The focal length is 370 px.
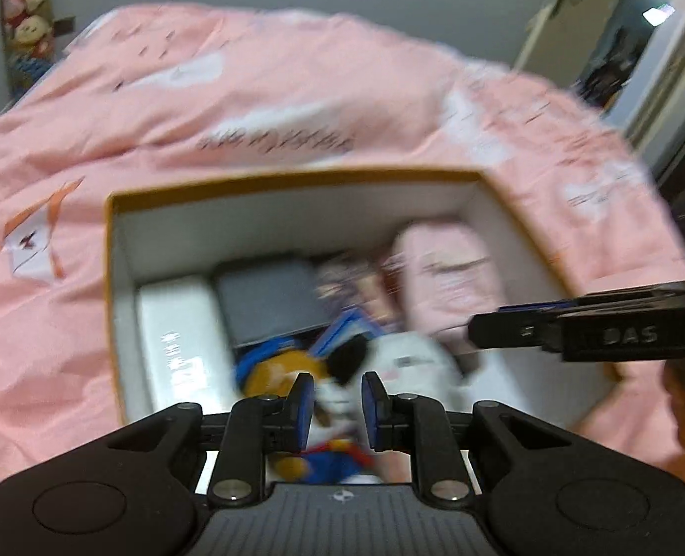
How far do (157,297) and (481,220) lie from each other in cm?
27.9

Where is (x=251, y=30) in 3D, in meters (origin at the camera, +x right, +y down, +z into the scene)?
(-0.181, -0.503, 0.610)

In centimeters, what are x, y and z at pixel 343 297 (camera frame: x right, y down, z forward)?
(0.1, 1.5, 28.8)

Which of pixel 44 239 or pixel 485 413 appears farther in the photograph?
pixel 44 239

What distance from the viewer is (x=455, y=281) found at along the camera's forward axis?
0.961ft

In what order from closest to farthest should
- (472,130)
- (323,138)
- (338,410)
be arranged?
(338,410), (323,138), (472,130)

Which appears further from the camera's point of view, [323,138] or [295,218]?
[323,138]

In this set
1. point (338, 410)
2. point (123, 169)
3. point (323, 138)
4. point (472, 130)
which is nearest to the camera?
point (338, 410)

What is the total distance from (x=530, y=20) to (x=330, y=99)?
1.841 m

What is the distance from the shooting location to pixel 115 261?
164 mm

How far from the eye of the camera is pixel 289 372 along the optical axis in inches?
8.08

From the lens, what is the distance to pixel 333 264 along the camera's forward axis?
307mm

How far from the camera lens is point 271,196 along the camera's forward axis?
9.49 inches

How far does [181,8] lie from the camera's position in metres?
0.649

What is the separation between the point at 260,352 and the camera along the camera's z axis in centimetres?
22.3

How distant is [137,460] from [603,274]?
19.16 inches

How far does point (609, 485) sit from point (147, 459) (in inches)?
3.54

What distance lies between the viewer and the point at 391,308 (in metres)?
0.295

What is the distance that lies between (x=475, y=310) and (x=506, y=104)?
748mm

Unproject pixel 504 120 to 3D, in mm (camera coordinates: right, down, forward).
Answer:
(353, -348, 703)

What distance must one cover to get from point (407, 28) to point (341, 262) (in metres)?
1.798

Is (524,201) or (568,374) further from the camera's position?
(524,201)

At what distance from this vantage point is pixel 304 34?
479 mm
